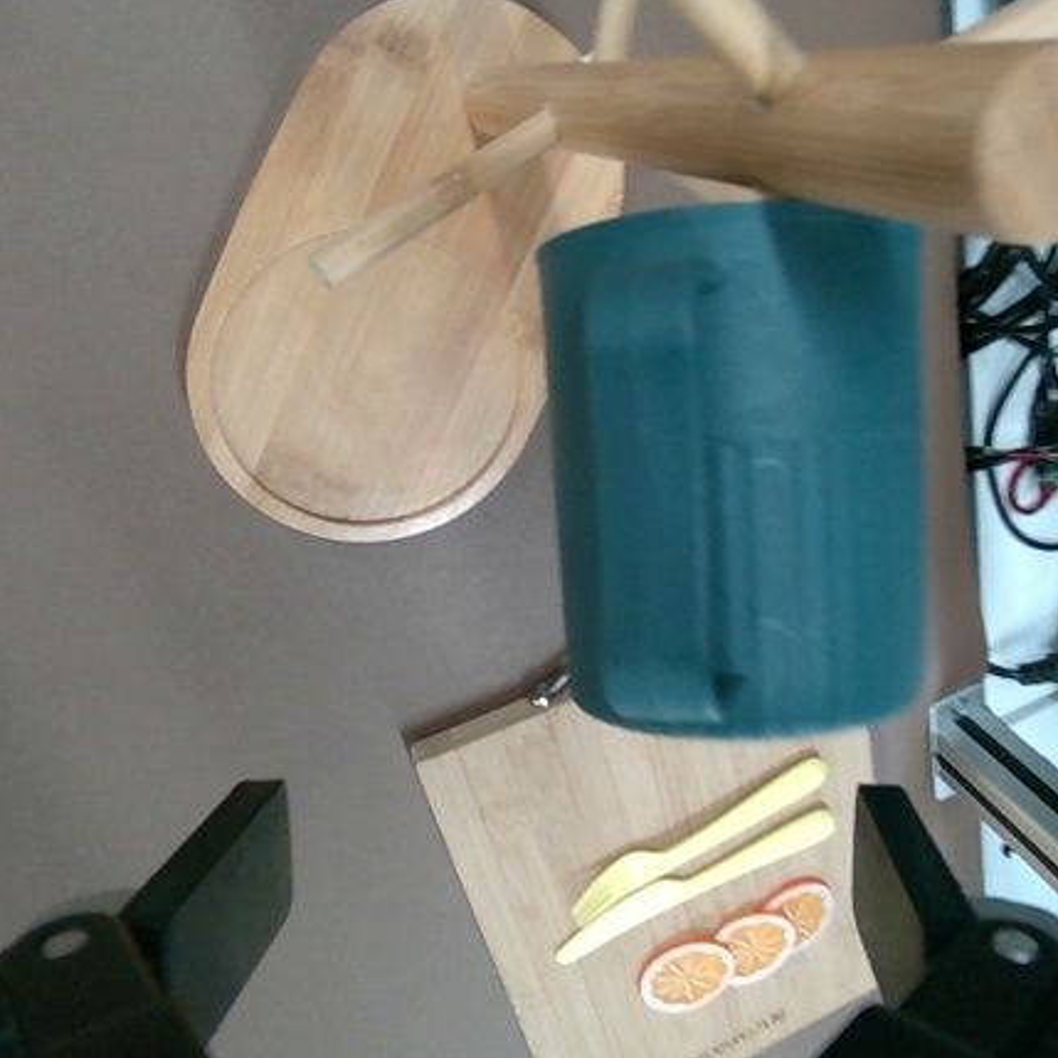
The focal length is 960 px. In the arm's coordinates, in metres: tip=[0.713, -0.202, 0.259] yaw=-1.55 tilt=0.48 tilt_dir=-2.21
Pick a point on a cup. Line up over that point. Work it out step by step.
Cup: at (736, 472)
Where the gripper would land: (362, 423)
Gap right in the picture ≈ 0.036 m
Gap up in the picture ≈ 0.058 m (measured parallel to the ground, though from here the point appears below the landing spot)
Picture right, in the arm's axes = (cos(yaw), sin(yaw)) = (cos(-1.55), sin(-1.55)) = (0.021, -1.000)
Picture up, in the arm's axes = (-sin(yaw), cos(yaw)) = (1.000, 0.021)
Move = gap right × picture right + gap up × picture up = 0.036 × (0.021, -1.000) + 0.058 × (1.000, 0.021) = (0.059, -0.035) m
New position = tip + move = (0.713, -0.202) + (0.059, -0.035) = (0.772, -0.237) m
Length of the move = √(0.059² + (-0.035)²) = 0.069 m
Already lined up (within 0.02 m)? 0.069 ≥ 0.02, so no
